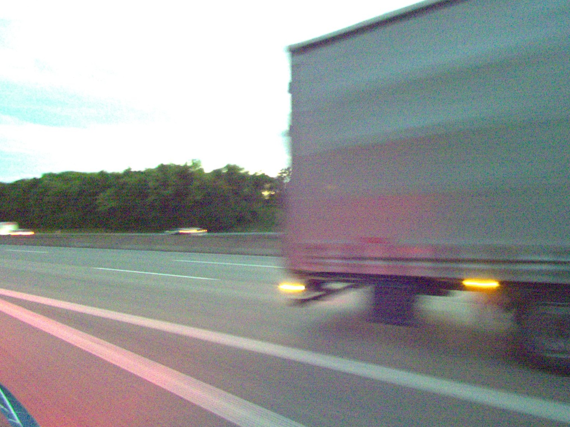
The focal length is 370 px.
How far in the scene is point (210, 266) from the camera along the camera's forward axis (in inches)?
561

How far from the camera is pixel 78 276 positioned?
11.1 m

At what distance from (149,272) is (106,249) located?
17068 millimetres

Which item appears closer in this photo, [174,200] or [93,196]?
[174,200]

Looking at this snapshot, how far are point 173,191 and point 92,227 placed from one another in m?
23.0

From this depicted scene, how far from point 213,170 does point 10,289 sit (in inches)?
2834

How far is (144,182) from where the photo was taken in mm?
75260

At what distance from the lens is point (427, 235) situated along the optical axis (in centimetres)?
408

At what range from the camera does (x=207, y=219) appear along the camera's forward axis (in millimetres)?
69612

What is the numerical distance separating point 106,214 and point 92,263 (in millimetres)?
65051

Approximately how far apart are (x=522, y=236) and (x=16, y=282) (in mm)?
11568

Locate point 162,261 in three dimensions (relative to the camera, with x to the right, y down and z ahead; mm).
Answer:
(-5275, 2044, 16375)

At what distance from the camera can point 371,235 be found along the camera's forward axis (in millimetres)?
4474

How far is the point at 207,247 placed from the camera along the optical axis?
21570 mm

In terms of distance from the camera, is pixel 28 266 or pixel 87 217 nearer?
pixel 28 266

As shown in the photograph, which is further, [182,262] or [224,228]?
[224,228]

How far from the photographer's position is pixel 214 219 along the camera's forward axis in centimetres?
6943

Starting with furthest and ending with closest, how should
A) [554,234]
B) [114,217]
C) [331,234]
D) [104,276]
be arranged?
[114,217]
[104,276]
[331,234]
[554,234]

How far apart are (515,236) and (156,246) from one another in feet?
75.4

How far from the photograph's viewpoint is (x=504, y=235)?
3648 millimetres

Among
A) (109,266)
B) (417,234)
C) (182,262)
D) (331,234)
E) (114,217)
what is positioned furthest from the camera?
(114,217)

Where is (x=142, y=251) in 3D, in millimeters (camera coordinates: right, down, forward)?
(-9159, 2416, 24445)

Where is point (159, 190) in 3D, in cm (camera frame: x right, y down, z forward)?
(-2398, -442, 7236)
